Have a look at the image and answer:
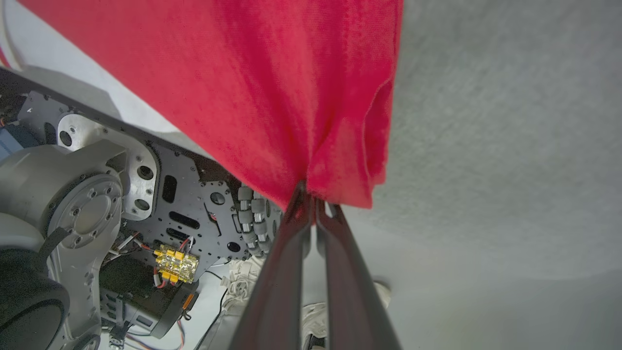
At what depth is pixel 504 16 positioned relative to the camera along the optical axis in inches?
3.46

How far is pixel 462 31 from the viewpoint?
0.308 ft
